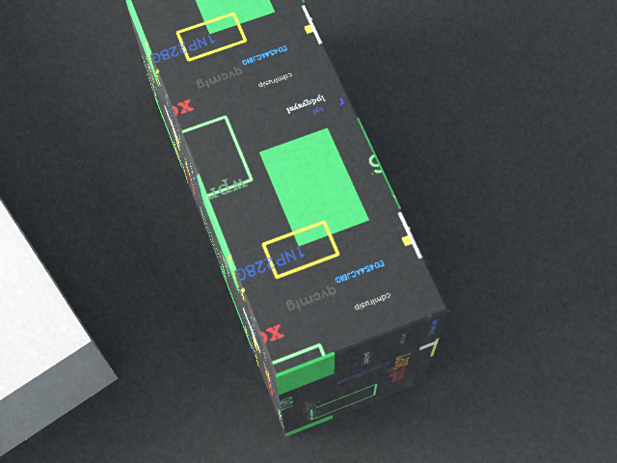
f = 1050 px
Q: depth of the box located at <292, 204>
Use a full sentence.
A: The distance from the camera to the box located at <292, 204> is 35.8 cm.
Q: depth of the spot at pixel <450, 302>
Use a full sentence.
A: The distance from the camera to the spot at pixel <450, 302> is 44.4 cm.
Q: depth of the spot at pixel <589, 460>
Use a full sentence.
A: The distance from the camera to the spot at pixel <589, 460> is 41.8 cm.
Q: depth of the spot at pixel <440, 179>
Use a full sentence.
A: The distance from the camera to the spot at pixel <440, 179> is 46.6 cm.
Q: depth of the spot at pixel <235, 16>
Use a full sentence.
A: The distance from the camera to the spot at pixel <235, 16> is 38.7 cm.
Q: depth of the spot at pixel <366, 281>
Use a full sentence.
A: The distance from the camera to the spot at pixel <366, 281> is 34.7 cm.
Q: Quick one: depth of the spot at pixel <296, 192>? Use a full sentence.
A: The camera depth at the spot at pixel <296, 192> is 36.0 cm.
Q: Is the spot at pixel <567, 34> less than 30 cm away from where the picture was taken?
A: No.
